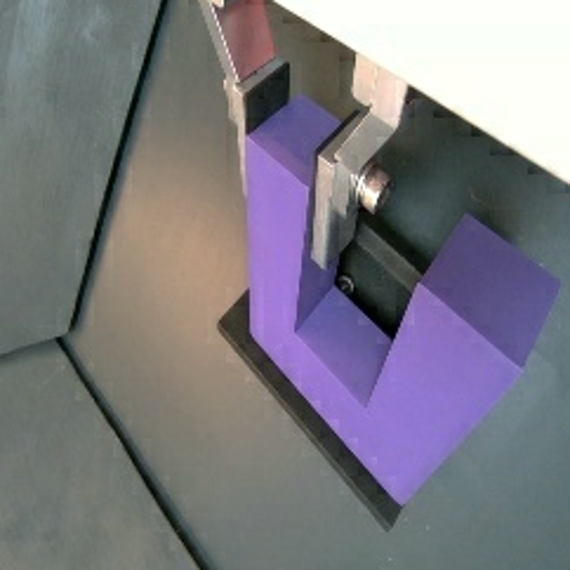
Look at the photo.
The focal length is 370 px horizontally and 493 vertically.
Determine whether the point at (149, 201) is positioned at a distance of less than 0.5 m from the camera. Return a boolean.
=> True
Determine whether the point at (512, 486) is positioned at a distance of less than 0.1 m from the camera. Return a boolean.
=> False
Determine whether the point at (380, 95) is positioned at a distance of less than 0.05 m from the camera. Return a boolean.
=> False
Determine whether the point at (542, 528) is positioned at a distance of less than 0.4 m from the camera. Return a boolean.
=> True
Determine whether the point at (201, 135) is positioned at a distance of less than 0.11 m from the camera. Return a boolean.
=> False
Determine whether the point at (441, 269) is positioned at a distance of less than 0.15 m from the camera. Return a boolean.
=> True
